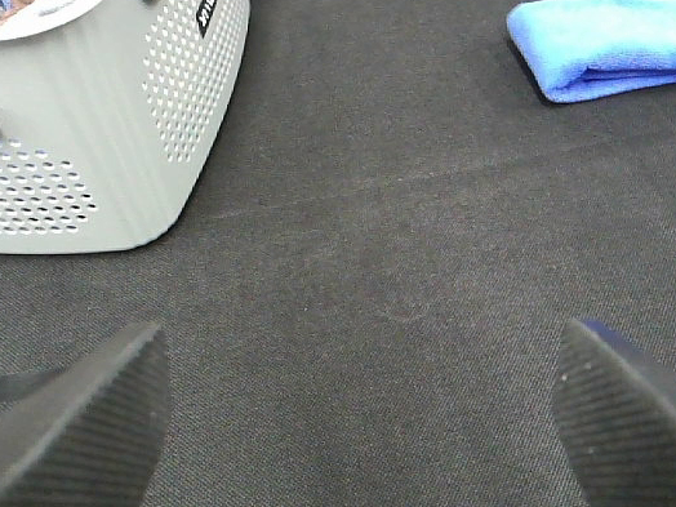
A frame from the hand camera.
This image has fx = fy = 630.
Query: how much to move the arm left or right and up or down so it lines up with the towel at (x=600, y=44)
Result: 18.7 centimeters to the right / 1.0 centimeters up.
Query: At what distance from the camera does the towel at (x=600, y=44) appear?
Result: 48.6 centimeters.
